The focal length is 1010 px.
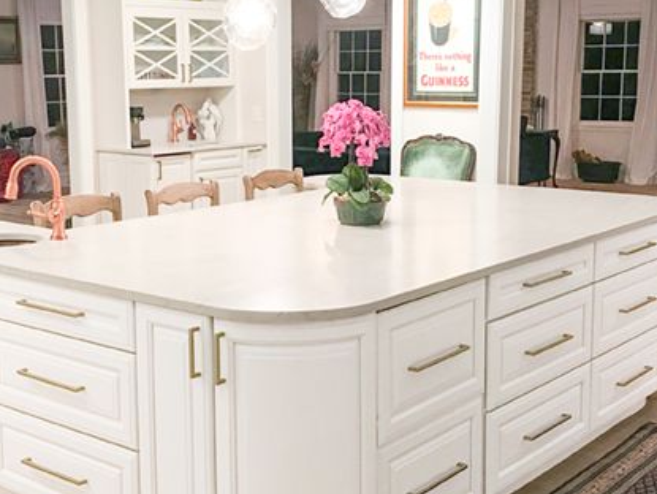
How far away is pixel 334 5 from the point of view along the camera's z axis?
3.72 meters

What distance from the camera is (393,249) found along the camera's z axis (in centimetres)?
327

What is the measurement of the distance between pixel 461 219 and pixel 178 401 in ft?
5.12

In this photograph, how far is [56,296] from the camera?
115 inches

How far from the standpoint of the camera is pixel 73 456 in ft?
9.77

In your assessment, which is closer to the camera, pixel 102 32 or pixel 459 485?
pixel 459 485

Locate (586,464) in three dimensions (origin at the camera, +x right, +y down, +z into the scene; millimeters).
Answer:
(944, 797, 3750)

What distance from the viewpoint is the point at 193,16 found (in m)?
7.99

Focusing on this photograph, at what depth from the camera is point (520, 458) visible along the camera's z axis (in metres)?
3.33

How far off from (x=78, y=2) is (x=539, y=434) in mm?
5521

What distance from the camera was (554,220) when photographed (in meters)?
3.80

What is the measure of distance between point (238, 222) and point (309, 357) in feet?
4.38

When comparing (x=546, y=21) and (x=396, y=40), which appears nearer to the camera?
(x=396, y=40)

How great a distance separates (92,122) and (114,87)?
39cm

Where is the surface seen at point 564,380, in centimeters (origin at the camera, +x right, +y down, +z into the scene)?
(81, 46, 353)

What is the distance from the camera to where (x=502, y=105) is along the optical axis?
6246 millimetres

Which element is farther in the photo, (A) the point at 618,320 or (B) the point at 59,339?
(A) the point at 618,320

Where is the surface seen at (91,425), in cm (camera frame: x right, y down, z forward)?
(-69, 51, 290)

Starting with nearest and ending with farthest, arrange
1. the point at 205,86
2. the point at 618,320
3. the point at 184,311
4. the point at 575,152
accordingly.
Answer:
the point at 184,311
the point at 618,320
the point at 205,86
the point at 575,152

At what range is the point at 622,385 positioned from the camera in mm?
3957

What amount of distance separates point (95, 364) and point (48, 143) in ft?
29.3

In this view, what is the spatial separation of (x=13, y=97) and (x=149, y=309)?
9397mm

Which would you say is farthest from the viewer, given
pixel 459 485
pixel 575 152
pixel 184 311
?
pixel 575 152
